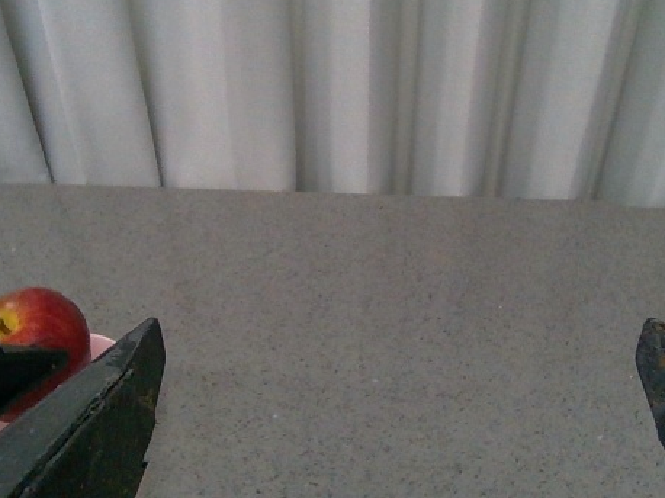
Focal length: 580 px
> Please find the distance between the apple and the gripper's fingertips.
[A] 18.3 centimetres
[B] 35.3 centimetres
[B] 35.3 centimetres
